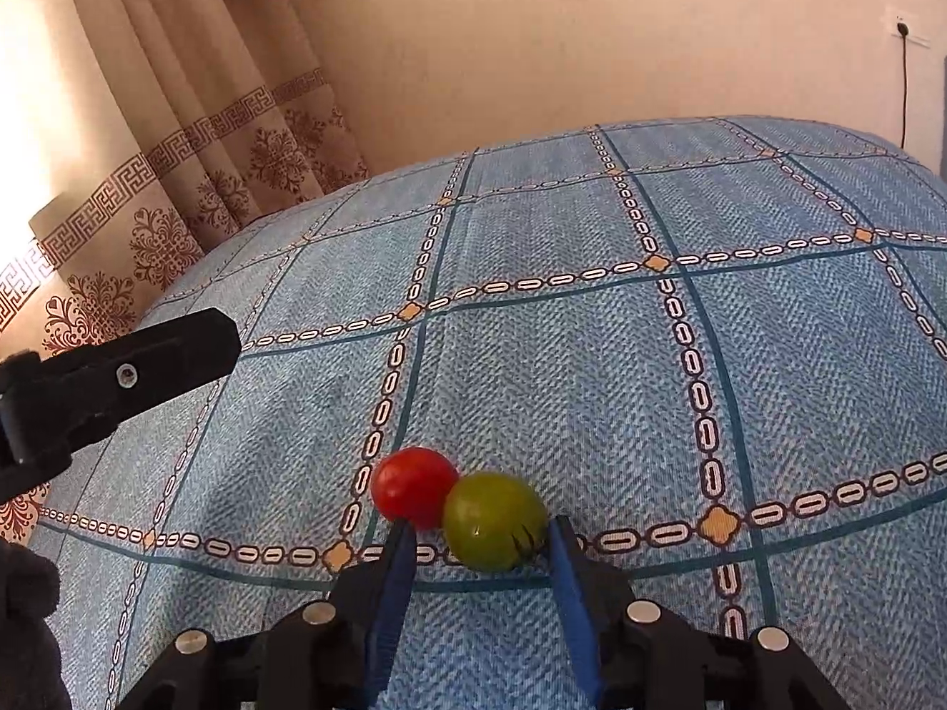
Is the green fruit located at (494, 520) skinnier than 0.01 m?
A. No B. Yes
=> A
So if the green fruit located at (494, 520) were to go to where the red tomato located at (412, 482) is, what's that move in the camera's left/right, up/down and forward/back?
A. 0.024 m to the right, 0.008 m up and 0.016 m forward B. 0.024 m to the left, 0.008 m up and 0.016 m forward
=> B
